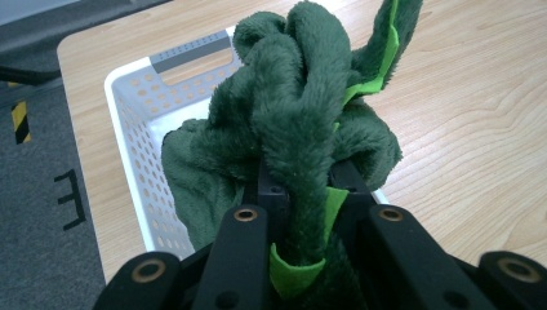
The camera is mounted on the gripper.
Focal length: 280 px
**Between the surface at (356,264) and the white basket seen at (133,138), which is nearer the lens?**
surface at (356,264)

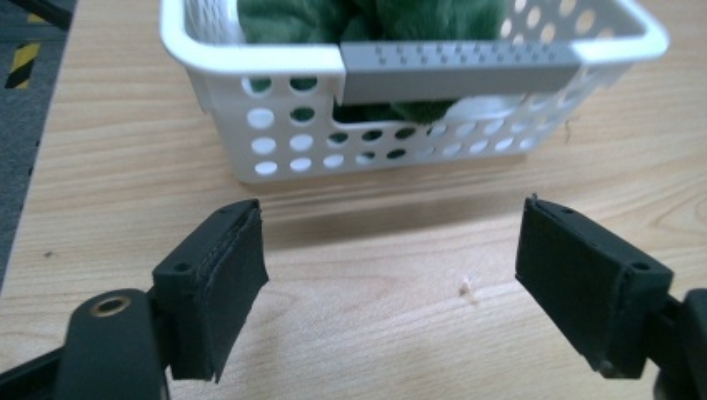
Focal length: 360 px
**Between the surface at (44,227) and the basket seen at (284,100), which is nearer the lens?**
basket seen at (284,100)

